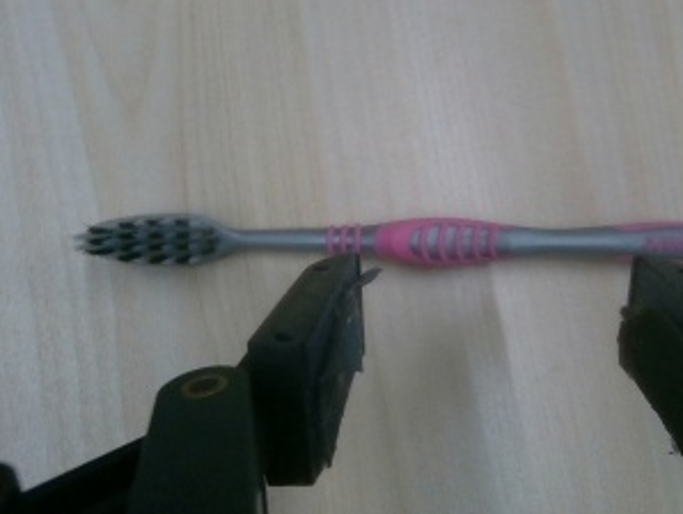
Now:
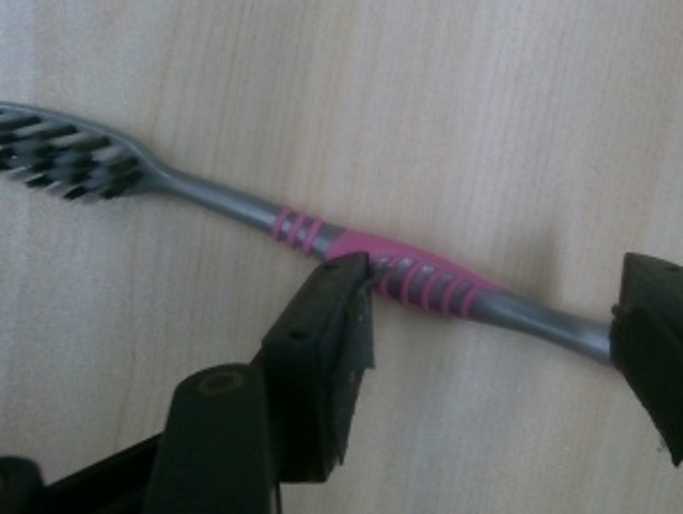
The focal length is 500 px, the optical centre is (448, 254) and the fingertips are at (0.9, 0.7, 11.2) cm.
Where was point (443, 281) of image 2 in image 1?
[469, 234]
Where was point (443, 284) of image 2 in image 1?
[470, 237]
